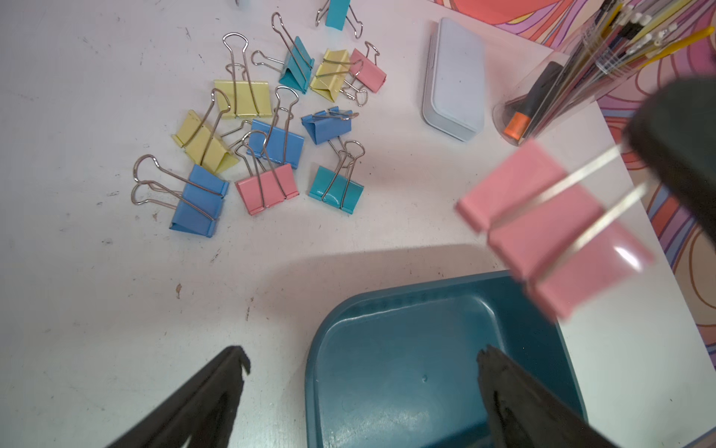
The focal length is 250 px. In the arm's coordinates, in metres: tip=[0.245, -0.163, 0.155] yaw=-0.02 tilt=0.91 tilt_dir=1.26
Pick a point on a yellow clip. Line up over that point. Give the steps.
Yellow clip: pixel (326, 84)
Going straight down, the gripper lands at: (317, 348)
Error right in the picture: about 0.004 m
Error up in the picture: about 0.260 m
Picture right, in the arm's axes = (cos(yaw), sin(yaw)) = (cos(-0.02), sin(-0.02)) = (1.000, -0.020)
Picture up, in the arm's axes = (-sin(yaw), cos(yaw)) = (0.020, 1.000)
Move = error right * picture right + error up * picture up = 0.004 * (1.000, -0.020) + 0.260 * (0.020, 1.000) = (0.009, 0.260) m
Target = tip + move = (0.245, -0.163) + (0.009, 0.260) = (0.254, 0.097) m
Length of the move = sqrt(0.009^2 + 0.260^2) = 0.260 m
Lined up already (within 0.02 m)? 0.260 >= 0.02, so no
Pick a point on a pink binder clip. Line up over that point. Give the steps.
Pink binder clip: pixel (267, 189)
Going straight down, the gripper lands at: (317, 348)
Error right in the picture: about -0.046 m
Error up in the picture: about 0.126 m
Picture right, in the arm's axes = (cos(yaw), sin(yaw)) = (cos(-0.02), sin(-0.02)) = (1.000, -0.020)
Picture up, in the arm's axes = (-sin(yaw), cos(yaw)) = (0.020, 1.000)
Move = error right * picture right + error up * picture up = -0.046 * (1.000, -0.020) + 0.126 * (0.020, 1.000) = (-0.043, 0.127) m
Target = tip + move = (0.245, -0.163) + (-0.043, 0.127) = (0.202, -0.036) m
Length of the move = sqrt((-0.043)^2 + 0.127^2) = 0.134 m
Lined up already (within 0.02 m)? 0.134 >= 0.02, so no
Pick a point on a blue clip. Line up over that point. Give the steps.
Blue clip: pixel (326, 125)
Going straight down, the gripper lands at: (317, 348)
Error right in the picture: about 0.007 m
Error up in the picture: about 0.207 m
Picture right, in the arm's axes = (cos(yaw), sin(yaw)) = (cos(-0.02), sin(-0.02)) = (1.000, -0.020)
Picture up, in the arm's axes = (-sin(yaw), cos(yaw)) = (0.020, 1.000)
Move = error right * picture right + error up * picture up = 0.007 * (1.000, -0.020) + 0.207 * (0.020, 1.000) = (0.011, 0.207) m
Target = tip + move = (0.245, -0.163) + (0.011, 0.207) = (0.256, 0.044) m
Length of the move = sqrt(0.011^2 + 0.207^2) = 0.207 m
Lined up already (within 0.02 m)? 0.207 >= 0.02, so no
